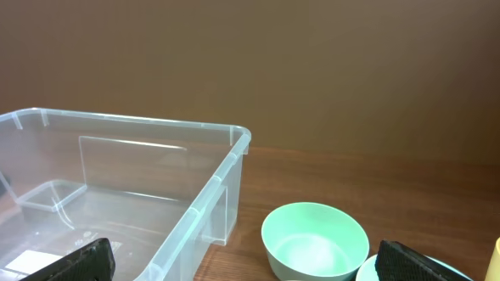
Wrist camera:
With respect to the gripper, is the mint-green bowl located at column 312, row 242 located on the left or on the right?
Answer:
right
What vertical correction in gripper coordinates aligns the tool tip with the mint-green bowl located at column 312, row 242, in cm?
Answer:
down 18.5 cm
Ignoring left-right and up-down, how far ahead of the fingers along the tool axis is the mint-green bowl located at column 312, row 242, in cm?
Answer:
20.5 cm
